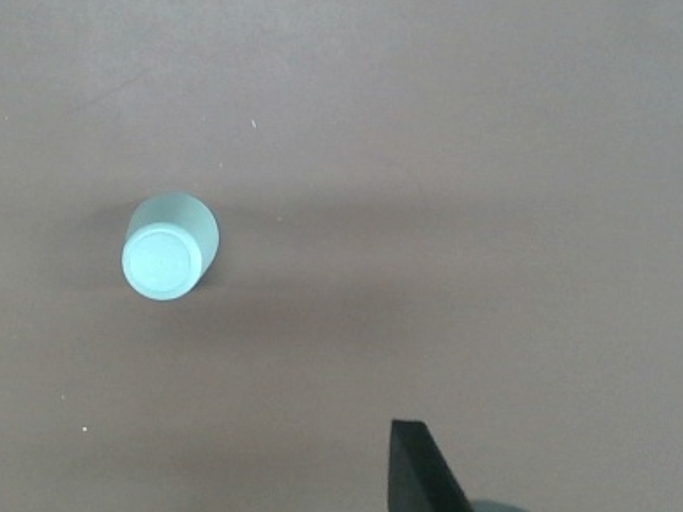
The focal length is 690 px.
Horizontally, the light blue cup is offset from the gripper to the left.
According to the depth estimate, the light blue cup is 476 millimetres from the camera.
